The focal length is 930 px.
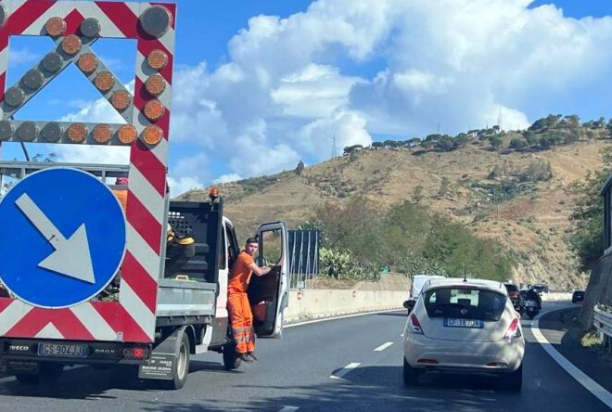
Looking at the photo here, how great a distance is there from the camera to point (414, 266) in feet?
252

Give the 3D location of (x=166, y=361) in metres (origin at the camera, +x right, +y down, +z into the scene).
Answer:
(-1.56, 1.74, 10.46)

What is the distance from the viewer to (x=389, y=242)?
7733 centimetres

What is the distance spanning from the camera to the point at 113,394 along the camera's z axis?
34.1 ft

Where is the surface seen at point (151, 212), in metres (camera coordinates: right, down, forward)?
(-1.58, 0.07, 9.53)

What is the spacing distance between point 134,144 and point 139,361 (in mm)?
2213

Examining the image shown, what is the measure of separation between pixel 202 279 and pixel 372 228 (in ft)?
199

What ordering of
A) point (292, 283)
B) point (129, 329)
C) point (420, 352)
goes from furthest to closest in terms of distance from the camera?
point (292, 283)
point (420, 352)
point (129, 329)

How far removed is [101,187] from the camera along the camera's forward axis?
953 centimetres

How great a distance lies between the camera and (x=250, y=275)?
43.7ft

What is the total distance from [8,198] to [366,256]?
61.9 metres

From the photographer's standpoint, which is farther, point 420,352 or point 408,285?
point 408,285

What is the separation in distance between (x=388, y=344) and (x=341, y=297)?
23.5 m

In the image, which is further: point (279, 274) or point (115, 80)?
point (279, 274)

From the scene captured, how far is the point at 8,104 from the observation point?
958 cm

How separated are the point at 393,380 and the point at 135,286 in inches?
187

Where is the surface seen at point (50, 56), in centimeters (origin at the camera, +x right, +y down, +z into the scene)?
(-265, -155, 964)

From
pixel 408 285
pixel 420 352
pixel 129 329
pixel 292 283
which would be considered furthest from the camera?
pixel 408 285

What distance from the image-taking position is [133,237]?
952 cm

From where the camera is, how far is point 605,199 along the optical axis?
39.9 m

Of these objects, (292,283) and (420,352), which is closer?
(420,352)

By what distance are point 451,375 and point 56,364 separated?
21.4 ft

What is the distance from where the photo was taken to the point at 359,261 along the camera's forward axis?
68.4 meters
